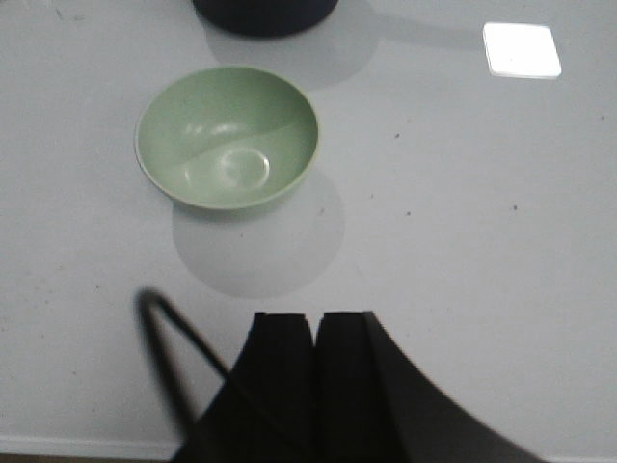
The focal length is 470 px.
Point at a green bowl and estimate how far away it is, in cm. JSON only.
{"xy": [226, 139], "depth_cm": 41.4}
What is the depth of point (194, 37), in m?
0.47
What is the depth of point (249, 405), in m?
0.08
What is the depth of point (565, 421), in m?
0.31
